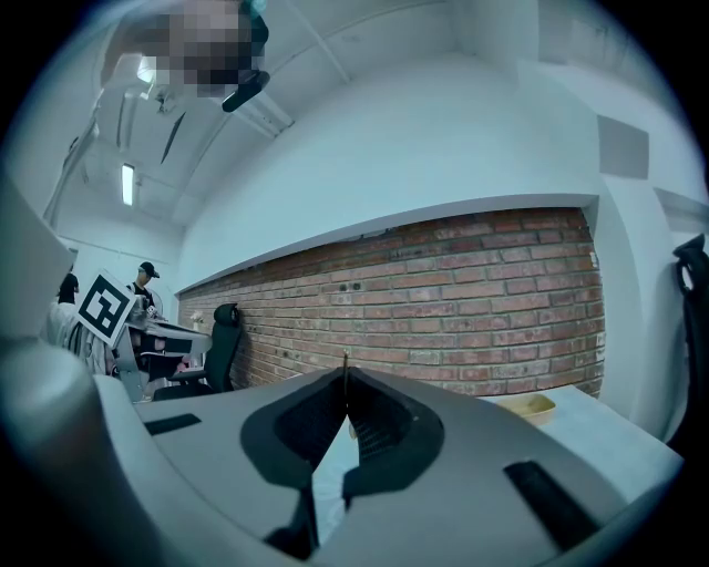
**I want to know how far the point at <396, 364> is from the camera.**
Maybe 60.1 cm.

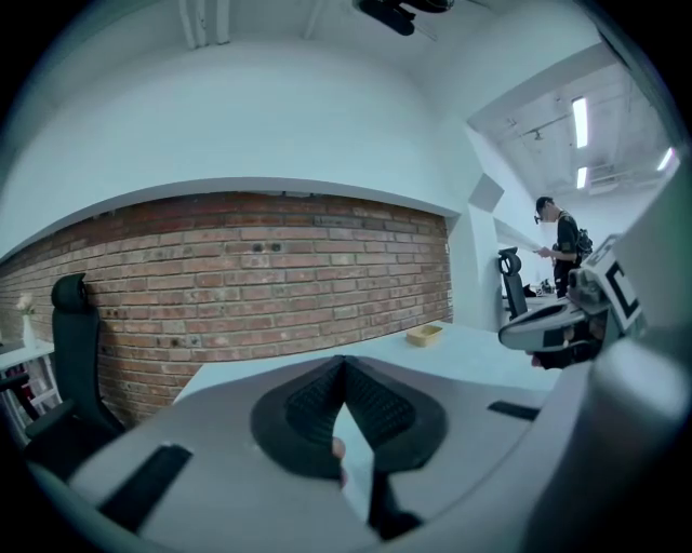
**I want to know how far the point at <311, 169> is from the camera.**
Maybe 54.1 cm.

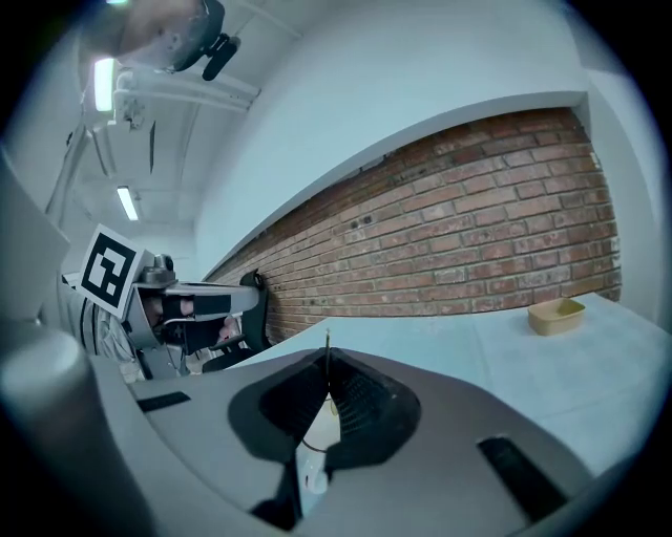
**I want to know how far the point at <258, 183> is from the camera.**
Maybe 96.2 cm.

